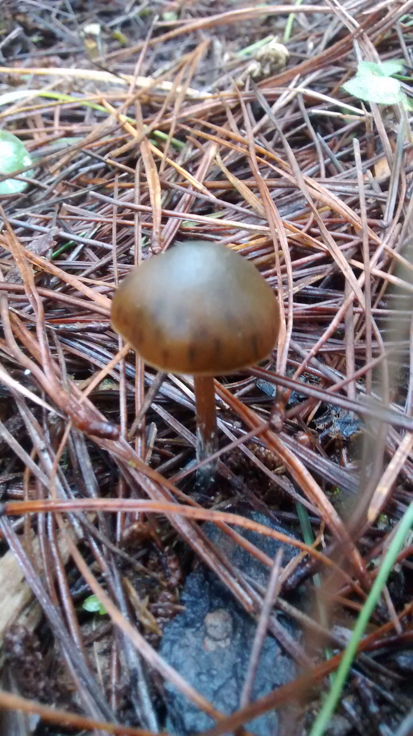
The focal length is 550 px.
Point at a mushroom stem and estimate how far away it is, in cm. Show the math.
Pixel: (205, 427)
Edge pixels: (203, 375), (206, 486)
Apparent span = √((206 - 203)² + (486 - 375)²) = 111 px
True span ≈ 1.7 cm
Depth = focal length · true span / apparent span = 550 · 1.7 / 111 = 8.4 cm
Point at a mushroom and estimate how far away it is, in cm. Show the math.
Pixel: (197, 322)
Edge pixels: (181, 245), (212, 477)
Apparent span = √((212 - 181)² + (477 - 245)²) = 234 px
True span ≈ 2.9 cm
Depth = focal length · true span / apparent span = 550 · 2.9 / 234 = 6.8 cm
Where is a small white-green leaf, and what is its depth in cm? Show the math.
Pixel: (375, 89)
Edge pixels: (344, 84), (402, 93)
Apparent span = √((402 - 344)² + (93 - 84)²) = 59 px
True span ≈ 1.3 cm
Depth = focal length · true span / apparent span = 550 · 1.3 / 59 = 12.1 cm
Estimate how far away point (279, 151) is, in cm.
13.4
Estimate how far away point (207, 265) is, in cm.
7.0
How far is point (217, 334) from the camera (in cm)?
6.7
